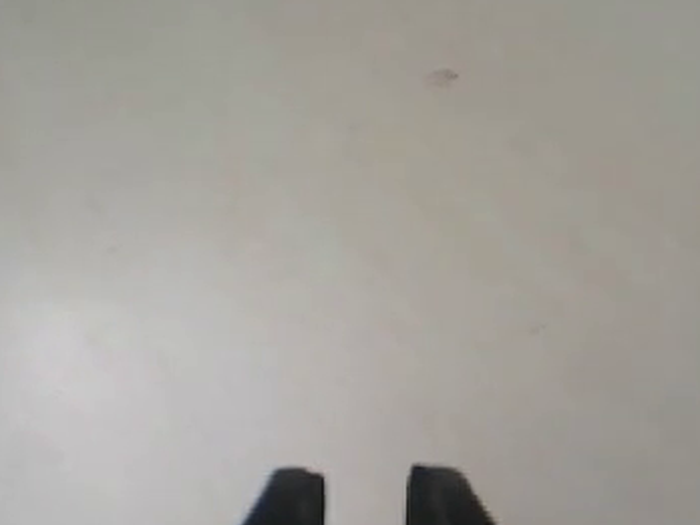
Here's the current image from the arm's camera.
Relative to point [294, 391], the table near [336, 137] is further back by 5 cm.
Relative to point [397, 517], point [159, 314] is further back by 5 cm.
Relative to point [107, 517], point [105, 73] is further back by 10 cm.
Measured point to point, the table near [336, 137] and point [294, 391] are 9 cm apart.
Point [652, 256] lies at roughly 26 cm from the camera.
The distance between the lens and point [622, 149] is 28 cm.
